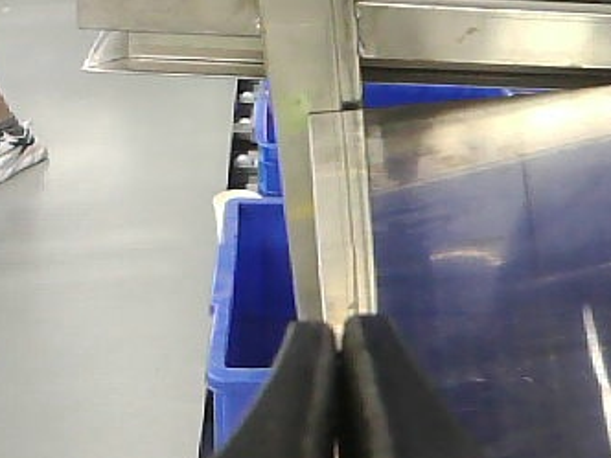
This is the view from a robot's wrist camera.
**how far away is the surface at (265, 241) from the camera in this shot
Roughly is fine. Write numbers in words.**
One thousand one hundred seventy millimetres

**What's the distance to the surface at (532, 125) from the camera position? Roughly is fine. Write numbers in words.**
Five hundred seventy-three millimetres

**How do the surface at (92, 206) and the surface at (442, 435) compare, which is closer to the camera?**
The surface at (442, 435)

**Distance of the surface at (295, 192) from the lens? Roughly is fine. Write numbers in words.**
Six hundred thirty-four millimetres

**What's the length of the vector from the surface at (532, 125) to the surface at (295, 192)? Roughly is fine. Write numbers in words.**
One hundred sixty-eight millimetres

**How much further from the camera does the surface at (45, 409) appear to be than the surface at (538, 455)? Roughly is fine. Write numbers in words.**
One thousand three hundred thirty-two millimetres

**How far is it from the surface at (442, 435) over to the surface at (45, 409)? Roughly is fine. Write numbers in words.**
One thousand six hundred fifty-eight millimetres

